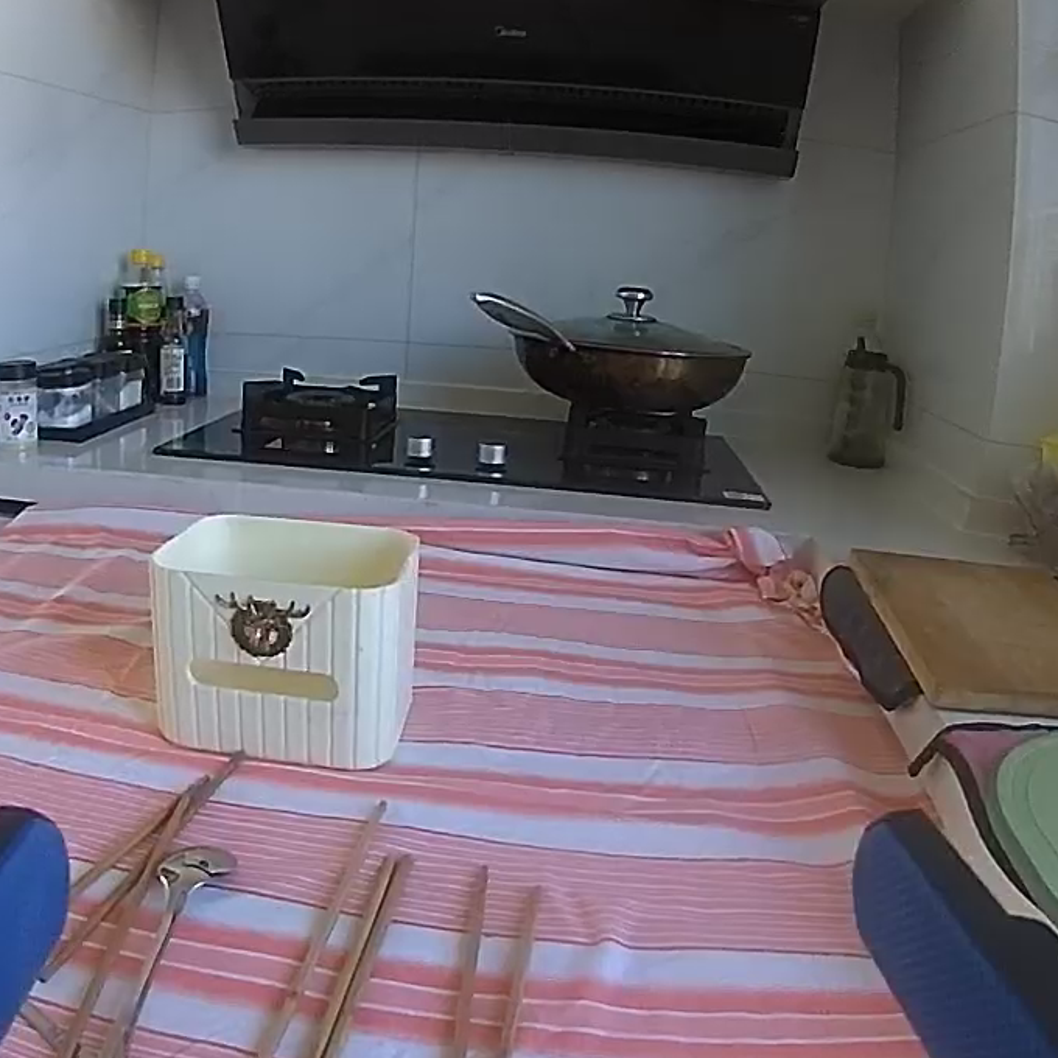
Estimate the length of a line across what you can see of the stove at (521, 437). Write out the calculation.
Actual size ≈ 69.6 cm
Opposite edges: (240, 413), (738, 457)
Apparent size = sqrt((738 - 240)^2 + (457 - 413)^2) = 500 px
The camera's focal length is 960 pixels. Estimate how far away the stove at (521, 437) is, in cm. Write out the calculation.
Distance from the camera = focal length * actual size / apparent size = 960 * 69.6 / 500 = 133.6 cm
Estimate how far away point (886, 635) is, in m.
0.69
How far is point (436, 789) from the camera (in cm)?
57.6
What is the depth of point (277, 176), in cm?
151.4
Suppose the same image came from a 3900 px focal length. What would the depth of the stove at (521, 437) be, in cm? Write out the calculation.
Distance from the camera = focal length * actual size / apparent size = 3900 * 69.6 / 500 = 542.9 cm
